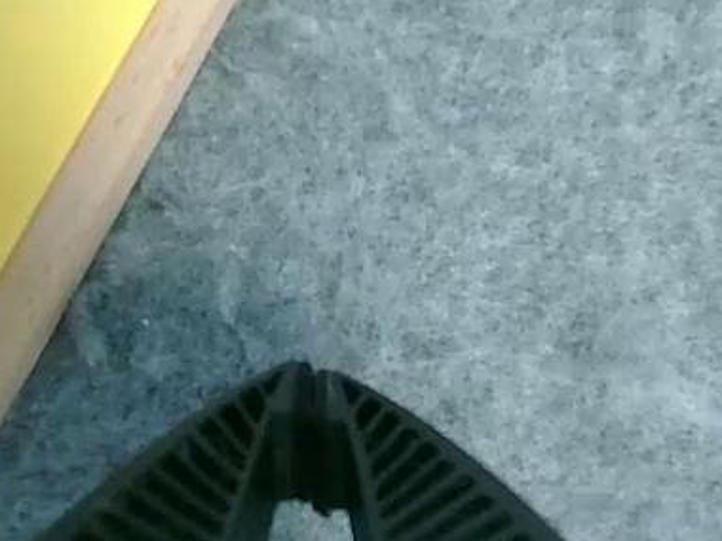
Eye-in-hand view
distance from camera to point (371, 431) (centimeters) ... 11.1
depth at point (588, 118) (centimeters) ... 15.5
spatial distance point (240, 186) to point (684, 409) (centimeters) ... 8.5
